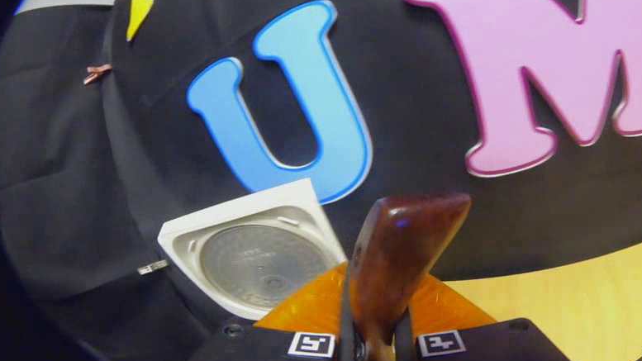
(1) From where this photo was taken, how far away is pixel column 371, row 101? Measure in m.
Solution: 0.293
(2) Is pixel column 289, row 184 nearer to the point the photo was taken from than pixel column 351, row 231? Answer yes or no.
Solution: yes
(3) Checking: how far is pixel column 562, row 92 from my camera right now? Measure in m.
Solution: 0.179
